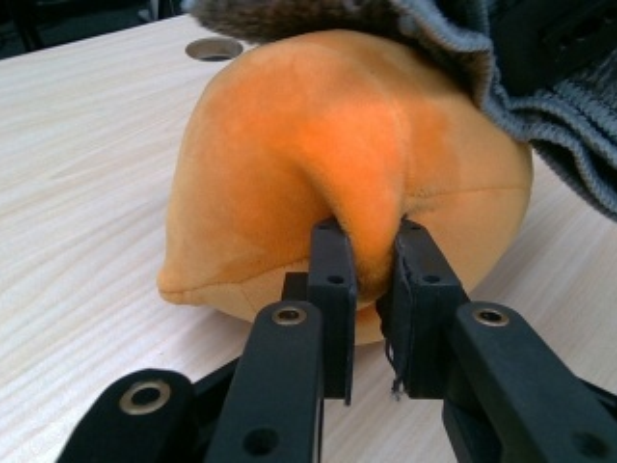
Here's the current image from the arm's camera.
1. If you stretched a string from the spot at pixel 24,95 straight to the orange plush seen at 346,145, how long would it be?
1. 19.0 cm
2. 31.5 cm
2
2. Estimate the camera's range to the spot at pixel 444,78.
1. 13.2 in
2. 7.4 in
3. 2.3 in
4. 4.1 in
4
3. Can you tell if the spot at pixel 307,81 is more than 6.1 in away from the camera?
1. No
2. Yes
1
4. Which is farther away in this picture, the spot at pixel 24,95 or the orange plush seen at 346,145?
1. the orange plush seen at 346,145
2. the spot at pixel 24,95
2
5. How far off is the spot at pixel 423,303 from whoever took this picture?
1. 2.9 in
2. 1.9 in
1
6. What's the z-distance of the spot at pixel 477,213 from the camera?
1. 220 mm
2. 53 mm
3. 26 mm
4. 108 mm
4
